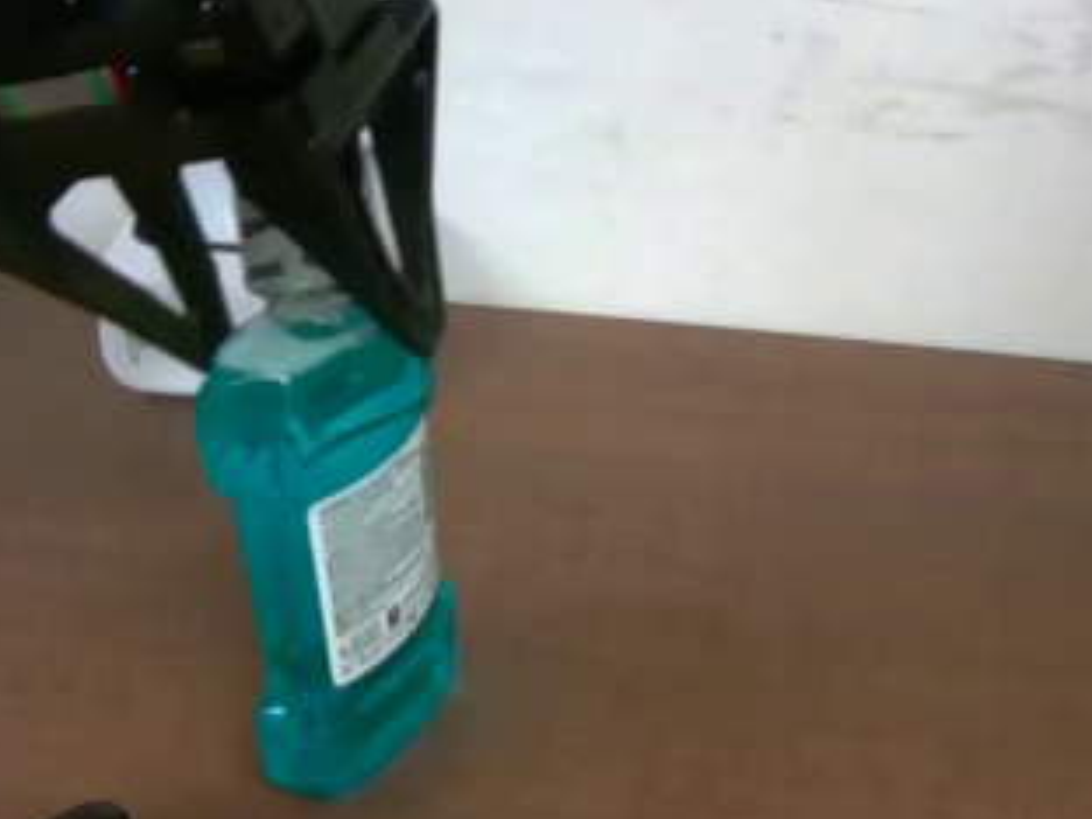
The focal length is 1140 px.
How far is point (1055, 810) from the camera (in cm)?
33.3
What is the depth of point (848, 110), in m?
0.571
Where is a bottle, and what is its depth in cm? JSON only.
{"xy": [316, 386], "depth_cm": 26.0}
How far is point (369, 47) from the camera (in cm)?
22.7
